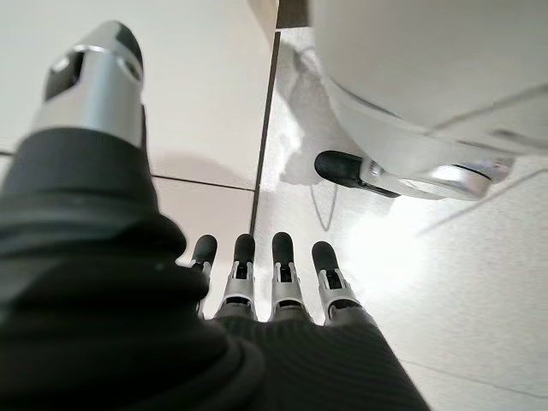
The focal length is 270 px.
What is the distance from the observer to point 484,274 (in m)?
0.528

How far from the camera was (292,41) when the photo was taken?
2.051 ft

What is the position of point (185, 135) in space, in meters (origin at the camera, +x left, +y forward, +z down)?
(0.086, 0.327, -0.067)

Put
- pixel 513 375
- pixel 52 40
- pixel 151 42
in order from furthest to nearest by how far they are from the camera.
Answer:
pixel 513 375, pixel 151 42, pixel 52 40

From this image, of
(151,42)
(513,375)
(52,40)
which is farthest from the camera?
(513,375)

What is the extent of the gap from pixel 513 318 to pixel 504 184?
25.5 cm

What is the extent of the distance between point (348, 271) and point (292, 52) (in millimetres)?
512

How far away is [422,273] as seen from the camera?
554 mm

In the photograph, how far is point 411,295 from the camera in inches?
21.98

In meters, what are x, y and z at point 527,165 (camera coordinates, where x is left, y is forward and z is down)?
(-0.511, 0.515, -0.047)

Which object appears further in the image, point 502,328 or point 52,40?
point 502,328

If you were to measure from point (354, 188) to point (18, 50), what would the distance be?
561mm

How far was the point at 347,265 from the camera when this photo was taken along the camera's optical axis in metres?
0.587

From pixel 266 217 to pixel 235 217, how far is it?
0.140 meters

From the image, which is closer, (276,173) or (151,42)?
(151,42)

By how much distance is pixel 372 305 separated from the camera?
57.4cm

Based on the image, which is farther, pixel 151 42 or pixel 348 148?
pixel 348 148

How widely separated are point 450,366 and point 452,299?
0.437 feet

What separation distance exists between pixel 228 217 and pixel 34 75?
1.082ft

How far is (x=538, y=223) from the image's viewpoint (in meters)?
0.509

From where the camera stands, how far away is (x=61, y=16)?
0.187m

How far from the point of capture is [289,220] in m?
0.612

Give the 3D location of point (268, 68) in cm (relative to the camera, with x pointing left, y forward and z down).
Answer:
(-2.5, 54.4, -24.6)
